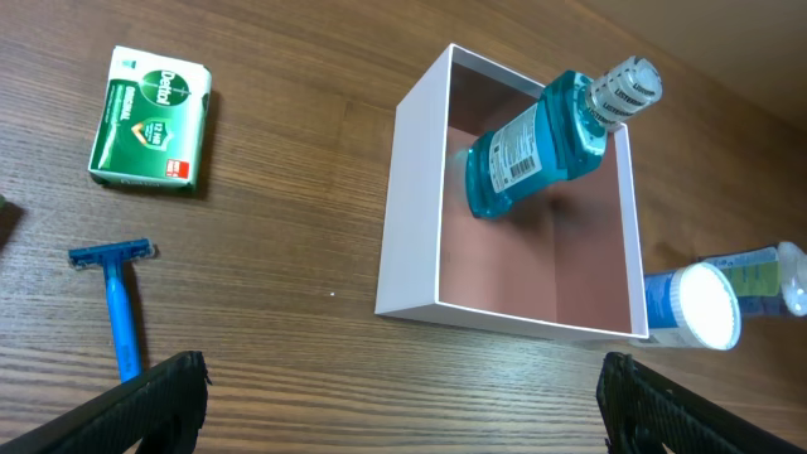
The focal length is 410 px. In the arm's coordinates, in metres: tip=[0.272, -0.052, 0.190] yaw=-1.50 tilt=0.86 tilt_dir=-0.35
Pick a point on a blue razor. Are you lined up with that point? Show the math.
Blue razor: pixel (107, 256)
Going straight down, the gripper lands at: (269, 361)
Error right in the image: about -0.100 m
Error up in the image: about 0.057 m
Image right, in the arm's axes = (cos(yaw), sin(yaw)) = (cos(-1.50), sin(-1.50)) = (0.071, -0.997)
Image up, in the arm's axes = (-sin(yaw), cos(yaw)) = (0.997, 0.071)
Move = error right * image right + error up * image up = -0.100 * (0.071, -0.997) + 0.057 * (0.997, 0.071) = (0.050, 0.104) m
Target = tip + move = (0.272, -0.052) + (0.050, 0.104) = (0.322, 0.052) m
Distance to move = sqrt(0.050^2 + 0.104^2) = 0.115 m
Lined up (within 0.02 m)? 0.115 >= 0.02, so no
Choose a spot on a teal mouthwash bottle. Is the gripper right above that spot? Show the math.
Teal mouthwash bottle: pixel (545, 150)
Going straight down, the gripper lands at: (269, 361)
Error right in the image: about 0.161 m
Error up in the image: about 0.146 m
Image right, in the arm's axes = (cos(yaw), sin(yaw)) = (cos(-1.50), sin(-1.50)) = (0.071, -0.997)
Image up, in the arm's axes = (-sin(yaw), cos(yaw)) = (0.997, 0.071)
Move = error right * image right + error up * image up = 0.161 * (0.071, -0.997) + 0.146 * (0.997, 0.071) = (0.157, -0.150) m
Target = tip + move = (0.272, -0.052) + (0.157, -0.150) = (0.429, -0.202) m
Distance to move = sqrt(0.157^2 + (-0.150)^2) = 0.217 m
Lined up (within 0.02 m)? 0.217 >= 0.02, so no
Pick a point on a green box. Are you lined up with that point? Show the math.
Green box: pixel (146, 149)
Going straight down, the gripper lands at: (269, 361)
Error right in the image: about -0.091 m
Error up in the image: about 0.123 m
Image right, in the arm's axes = (cos(yaw), sin(yaw)) = (cos(-1.50), sin(-1.50)) = (0.071, -0.997)
Image up, in the arm's axes = (-sin(yaw), cos(yaw)) = (0.997, 0.071)
Move = error right * image right + error up * image up = -0.091 * (0.071, -0.997) + 0.123 * (0.997, 0.071) = (0.116, 0.099) m
Target = tip + move = (0.272, -0.052) + (0.116, 0.099) = (0.388, 0.047) m
Distance to move = sqrt(0.116^2 + 0.099^2) = 0.153 m
Lined up (within 0.02 m)? 0.153 >= 0.02, so no
